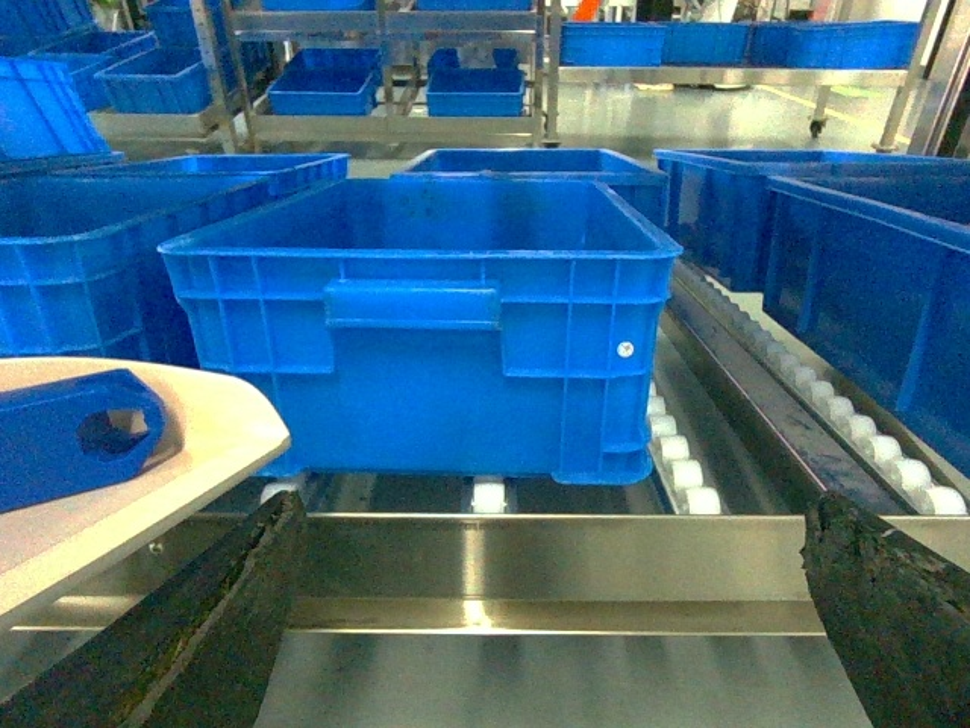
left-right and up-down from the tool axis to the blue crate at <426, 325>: 52mm to the left, 83mm down
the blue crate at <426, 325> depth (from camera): 358mm
